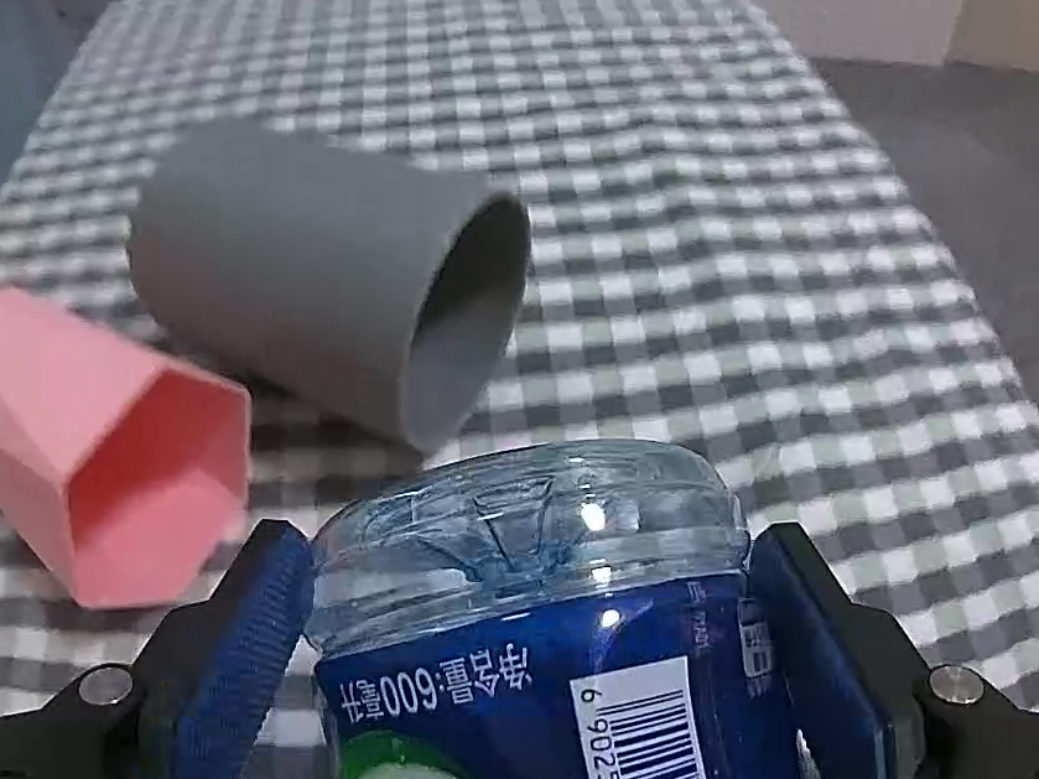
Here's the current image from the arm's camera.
Query: Measure the width of the grey cylindrical cup from the image. Give it in mm.
Result: 64 mm
Query: what depth is the grey cylindrical cup at
Give it in mm.
Result: 170 mm
